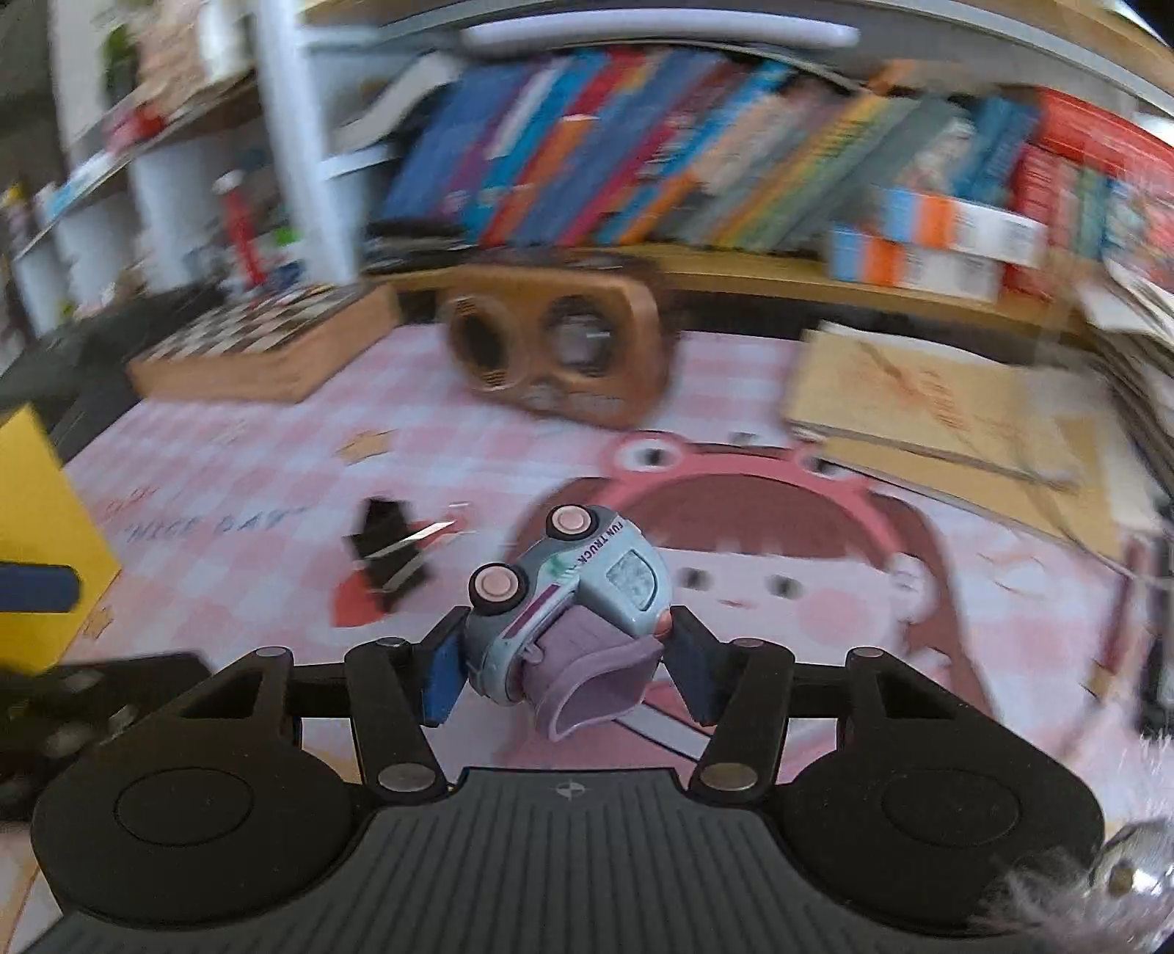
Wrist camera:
- What width must the gripper clear to close on the brown retro radio seen at (548, 332)?
- 8.8 cm, roughly.
- Which of the brown retro radio seen at (548, 332) and the wooden chessboard seen at (271, 349) is at the greater distance from the camera?
- Farther: the wooden chessboard
